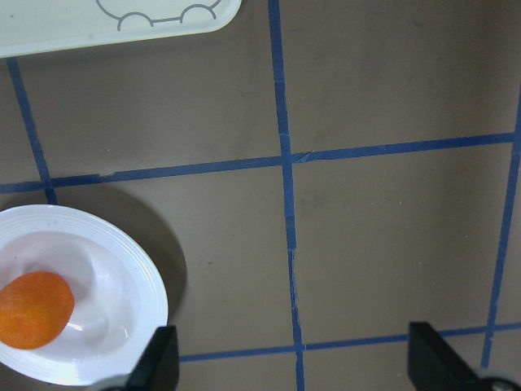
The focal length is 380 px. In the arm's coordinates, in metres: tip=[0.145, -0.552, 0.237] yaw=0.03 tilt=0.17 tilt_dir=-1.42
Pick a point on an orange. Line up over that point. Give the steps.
Orange: at (37, 300)
Going straight down, the gripper lands at: (268, 185)
Gap right in the image ≈ -0.232 m
Gap up in the image ≈ -0.097 m
Image right, in the arm's axes = (cos(yaw), sin(yaw)) = (cos(0.03), sin(0.03)) = (1.000, 0.030)
Image up, in the arm's axes = (-sin(yaw), cos(yaw)) = (-0.030, 1.000)
Move = gap right × image right + gap up × image up = -0.232 × (1.000, 0.030) + (-0.097) × (-0.030, 1.000) = (-0.229, -0.104) m
Goal = tip + move = (0.145, -0.552) + (-0.229, -0.104) = (-0.084, -0.656) m
Length of the move = √((-0.229)² + (-0.104)²) = 0.252 m
Lined up before the move (within 0.02 m)? 0.252 ≥ 0.02, so no
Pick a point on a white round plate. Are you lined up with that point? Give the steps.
White round plate: at (112, 277)
Going straight down, the gripper lands at: (268, 185)
Gap right in the image ≈ -0.174 m
Gap up in the image ≈ -0.099 m
Image right, in the arm's axes = (cos(yaw), sin(yaw)) = (cos(0.03), sin(0.03)) = (1.000, 0.030)
Image up, in the arm's axes = (-sin(yaw), cos(yaw)) = (-0.030, 1.000)
Move = gap right × image right + gap up × image up = -0.174 × (1.000, 0.030) + (-0.099) × (-0.030, 1.000) = (-0.171, -0.104) m
Goal = tip + move = (0.145, -0.552) + (-0.171, -0.104) = (-0.026, -0.656) m
Length of the move = √((-0.171)² + (-0.104)²) = 0.200 m
Lined up (within 0.02 m)? 0.200 ≥ 0.02, so no
